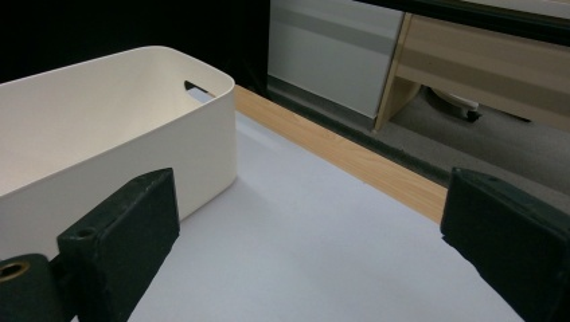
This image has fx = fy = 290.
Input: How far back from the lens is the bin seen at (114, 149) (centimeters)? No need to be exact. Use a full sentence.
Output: The estimated depth of the bin seen at (114, 149) from the camera is 23 cm.
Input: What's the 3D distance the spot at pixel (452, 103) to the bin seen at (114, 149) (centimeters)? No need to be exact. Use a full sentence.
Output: The actual distance between the spot at pixel (452, 103) and the bin seen at (114, 149) is close to 190 cm.
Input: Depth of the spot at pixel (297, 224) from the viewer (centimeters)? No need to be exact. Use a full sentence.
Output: By my estimate, the spot at pixel (297, 224) is 36 cm from the camera.
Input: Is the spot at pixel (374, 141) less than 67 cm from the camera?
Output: no
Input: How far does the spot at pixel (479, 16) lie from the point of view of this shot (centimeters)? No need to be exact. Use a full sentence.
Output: The spot at pixel (479, 16) sits 80 cm from the camera.
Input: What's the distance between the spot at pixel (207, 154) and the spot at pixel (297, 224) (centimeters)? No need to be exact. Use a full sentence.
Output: The spot at pixel (297, 224) lies at a distance from the spot at pixel (207, 154) of about 14 cm.
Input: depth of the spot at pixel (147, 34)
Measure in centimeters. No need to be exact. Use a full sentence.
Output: The spot at pixel (147, 34) has a depth from the camera of 106 cm.
